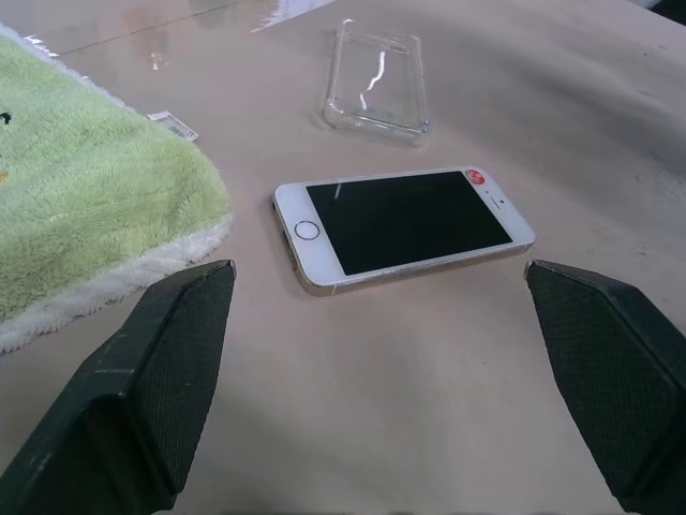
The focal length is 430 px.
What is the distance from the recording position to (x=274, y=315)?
148 mm

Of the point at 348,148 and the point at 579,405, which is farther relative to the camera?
the point at 348,148

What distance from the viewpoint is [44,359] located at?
117mm

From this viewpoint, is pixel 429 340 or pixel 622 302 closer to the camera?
pixel 622 302

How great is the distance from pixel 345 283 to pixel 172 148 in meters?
0.085

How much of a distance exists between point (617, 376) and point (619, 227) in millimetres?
186

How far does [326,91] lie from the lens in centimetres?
24.6

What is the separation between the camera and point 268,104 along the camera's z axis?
0.226m

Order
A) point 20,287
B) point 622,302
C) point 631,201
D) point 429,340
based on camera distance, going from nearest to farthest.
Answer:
point 622,302
point 20,287
point 429,340
point 631,201

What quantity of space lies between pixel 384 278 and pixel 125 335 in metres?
0.115

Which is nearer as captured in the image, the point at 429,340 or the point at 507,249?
the point at 429,340

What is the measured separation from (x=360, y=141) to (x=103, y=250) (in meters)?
0.139

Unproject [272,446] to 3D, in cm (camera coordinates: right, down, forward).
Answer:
(-2.0, 5.3, 11.9)

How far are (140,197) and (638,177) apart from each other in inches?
10.98

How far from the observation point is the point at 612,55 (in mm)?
367

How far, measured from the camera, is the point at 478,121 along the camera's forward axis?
0.848 ft

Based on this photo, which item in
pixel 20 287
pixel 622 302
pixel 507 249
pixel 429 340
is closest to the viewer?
pixel 622 302

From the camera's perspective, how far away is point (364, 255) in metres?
0.170

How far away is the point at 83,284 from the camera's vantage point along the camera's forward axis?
12.9 cm

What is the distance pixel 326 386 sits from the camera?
135mm

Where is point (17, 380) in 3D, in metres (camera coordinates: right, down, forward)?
(-0.089, 0.033, 0.113)

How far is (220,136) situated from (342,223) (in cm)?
7.7

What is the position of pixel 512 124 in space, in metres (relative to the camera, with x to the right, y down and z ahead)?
(0.106, -0.084, 0.264)
